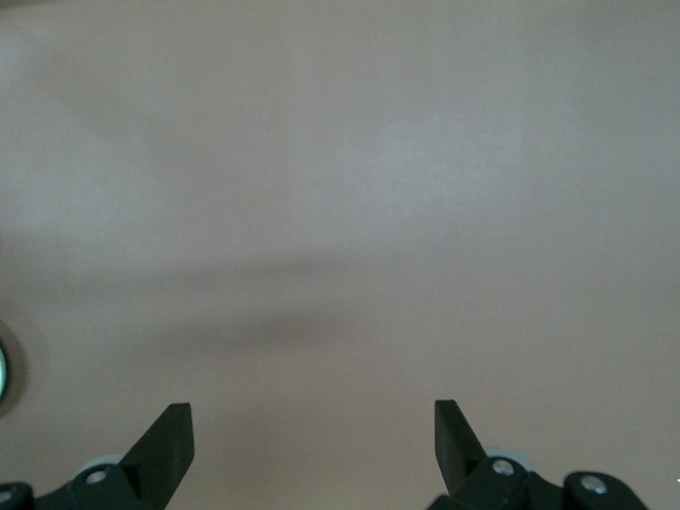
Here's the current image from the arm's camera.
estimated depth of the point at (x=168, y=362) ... 632 mm
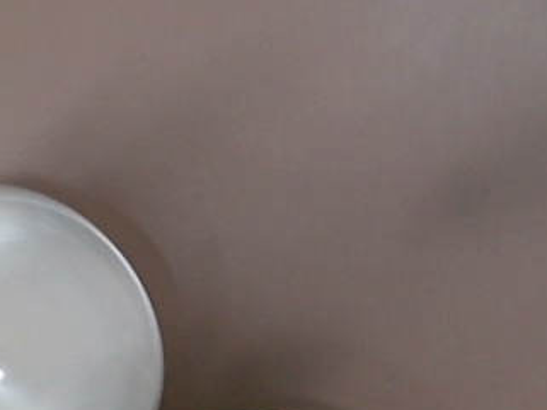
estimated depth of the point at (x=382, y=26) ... 372 mm
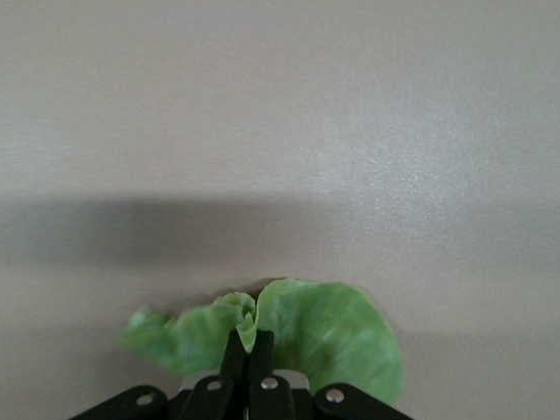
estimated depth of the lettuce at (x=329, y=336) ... 166 mm
